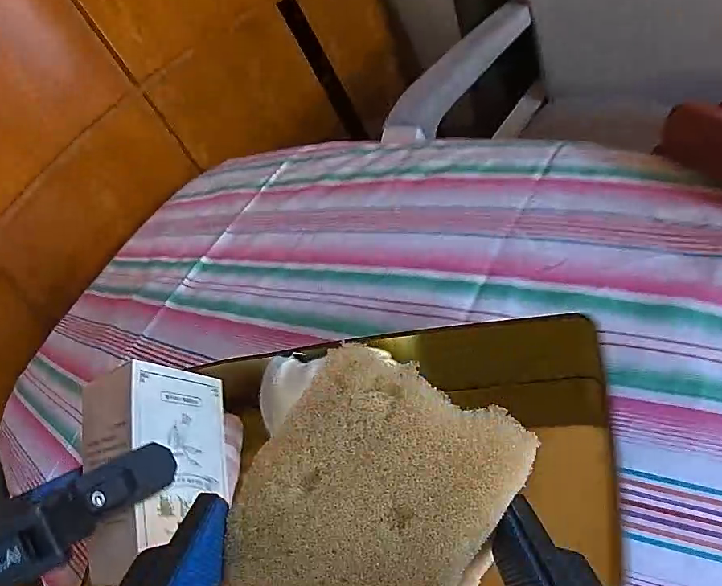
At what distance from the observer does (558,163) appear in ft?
1.236

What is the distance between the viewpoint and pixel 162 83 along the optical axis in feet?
2.658

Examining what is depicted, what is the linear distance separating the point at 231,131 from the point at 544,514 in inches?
36.45

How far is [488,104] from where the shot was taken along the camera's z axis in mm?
984

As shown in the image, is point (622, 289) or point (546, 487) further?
point (622, 289)

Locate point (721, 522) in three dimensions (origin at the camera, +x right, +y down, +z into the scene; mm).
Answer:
(160, 93, 157)

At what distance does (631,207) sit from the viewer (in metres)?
0.309

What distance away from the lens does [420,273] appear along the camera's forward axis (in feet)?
1.162

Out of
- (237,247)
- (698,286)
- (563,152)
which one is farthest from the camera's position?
(237,247)

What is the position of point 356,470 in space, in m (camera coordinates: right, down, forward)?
(-0.001, 0.039, 0.105)

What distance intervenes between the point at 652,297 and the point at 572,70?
712 mm

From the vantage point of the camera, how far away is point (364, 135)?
1195 mm

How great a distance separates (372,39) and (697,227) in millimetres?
1100

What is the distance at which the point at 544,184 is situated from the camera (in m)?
0.365

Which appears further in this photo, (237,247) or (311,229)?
(237,247)

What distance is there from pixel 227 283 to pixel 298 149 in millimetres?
239

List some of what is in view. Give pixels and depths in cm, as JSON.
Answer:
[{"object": "tan sponge", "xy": [371, 532], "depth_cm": 9.6}]

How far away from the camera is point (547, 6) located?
2.423 feet
